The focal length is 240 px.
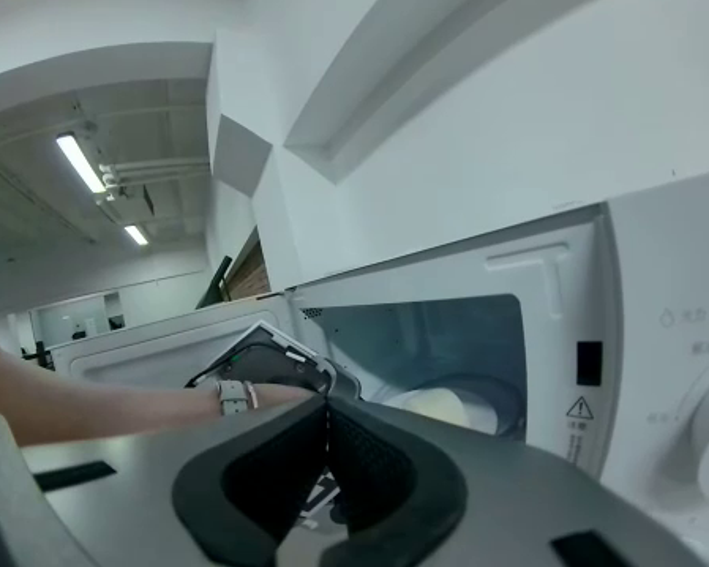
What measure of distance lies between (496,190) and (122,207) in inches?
177.79

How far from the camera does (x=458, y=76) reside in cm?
36.4

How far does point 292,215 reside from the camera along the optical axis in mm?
676

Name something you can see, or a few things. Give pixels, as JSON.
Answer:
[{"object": "plate", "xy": [455, 403]}]

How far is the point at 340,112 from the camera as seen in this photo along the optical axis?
1.952ft

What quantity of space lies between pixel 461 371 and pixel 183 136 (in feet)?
10.918

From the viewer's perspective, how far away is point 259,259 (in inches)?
71.12

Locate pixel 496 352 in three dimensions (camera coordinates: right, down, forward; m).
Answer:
(0.239, 0.116, 0.365)

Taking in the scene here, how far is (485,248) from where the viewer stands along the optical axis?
11.4 cm

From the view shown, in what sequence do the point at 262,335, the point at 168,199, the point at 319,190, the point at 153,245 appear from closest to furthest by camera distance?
the point at 262,335 → the point at 319,190 → the point at 168,199 → the point at 153,245

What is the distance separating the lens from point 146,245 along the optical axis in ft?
12.600

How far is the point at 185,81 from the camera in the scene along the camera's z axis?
4.741ft

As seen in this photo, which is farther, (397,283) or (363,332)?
(363,332)

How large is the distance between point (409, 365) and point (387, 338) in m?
0.069

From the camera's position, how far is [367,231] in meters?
0.696

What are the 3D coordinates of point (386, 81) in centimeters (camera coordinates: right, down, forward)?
(8.8, -50.8, 49.5)

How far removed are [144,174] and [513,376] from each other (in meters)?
3.590
